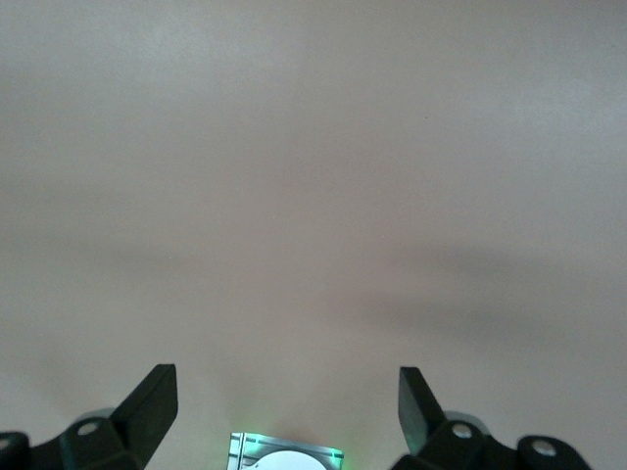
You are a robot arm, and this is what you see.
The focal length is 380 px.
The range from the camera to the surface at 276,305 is fifty-eight centimetres.
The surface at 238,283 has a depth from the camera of fifty-seven centimetres.
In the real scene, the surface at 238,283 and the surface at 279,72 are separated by thirty centimetres, point to point.
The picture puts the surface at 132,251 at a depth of fifty-seven centimetres.
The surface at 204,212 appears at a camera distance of fifty-five centimetres.
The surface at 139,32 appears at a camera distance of forty-nine centimetres.
